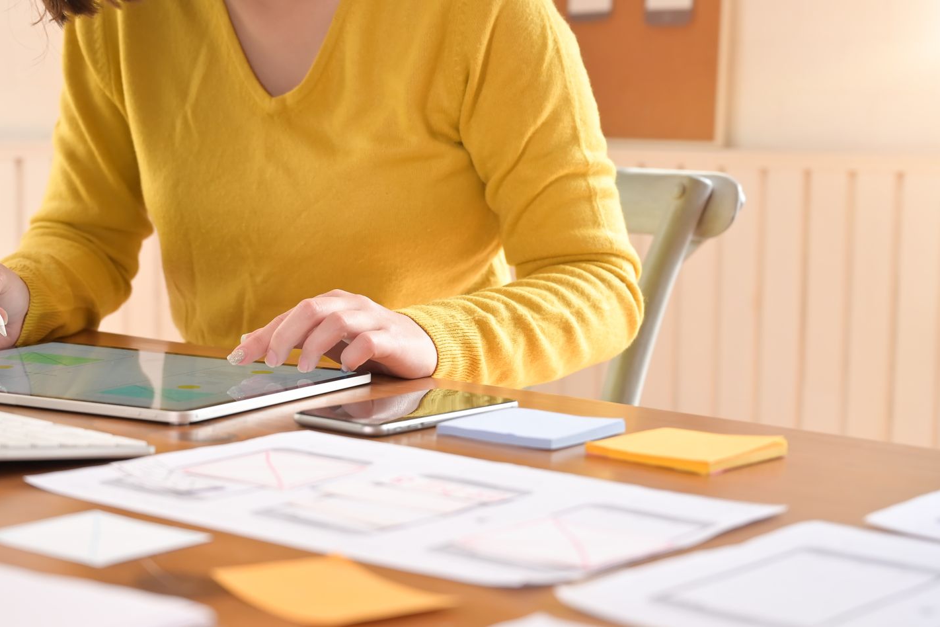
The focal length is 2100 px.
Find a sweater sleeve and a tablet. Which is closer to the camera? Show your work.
Sweater sleeve: at (84, 200), depth ≈ 174.0 cm
Tablet: at (117, 381), depth ≈ 126.1 cm
Depths: 126.1 < 174.0
Answer: tablet
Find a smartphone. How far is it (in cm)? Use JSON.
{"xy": [399, 411], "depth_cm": 116.7}
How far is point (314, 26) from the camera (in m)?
1.652
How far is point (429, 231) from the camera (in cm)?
161.9
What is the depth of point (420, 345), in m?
1.305
